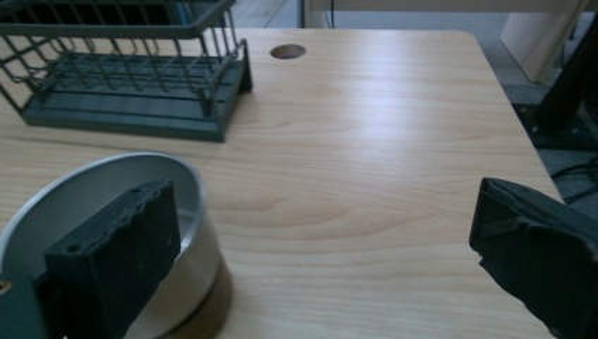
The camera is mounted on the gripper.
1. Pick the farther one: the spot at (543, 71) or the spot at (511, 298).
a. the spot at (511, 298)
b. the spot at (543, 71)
b
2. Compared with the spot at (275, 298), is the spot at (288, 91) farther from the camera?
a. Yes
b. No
a
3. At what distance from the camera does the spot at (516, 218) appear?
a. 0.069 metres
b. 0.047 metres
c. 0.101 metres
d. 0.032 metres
a
